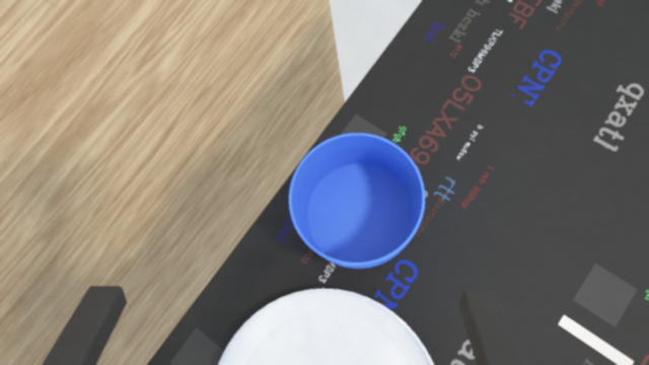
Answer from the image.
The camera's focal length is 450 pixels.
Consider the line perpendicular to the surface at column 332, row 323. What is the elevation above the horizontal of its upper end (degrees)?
approx. 90°

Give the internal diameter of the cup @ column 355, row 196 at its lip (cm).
approx. 7.0 centimetres

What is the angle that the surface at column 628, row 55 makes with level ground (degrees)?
approx. 0°

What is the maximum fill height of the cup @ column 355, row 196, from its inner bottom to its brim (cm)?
approx. 4.5 centimetres

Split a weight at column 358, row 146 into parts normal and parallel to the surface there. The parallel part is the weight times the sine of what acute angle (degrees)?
approx. 88°

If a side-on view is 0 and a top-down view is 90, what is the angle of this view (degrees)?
approx. 73°

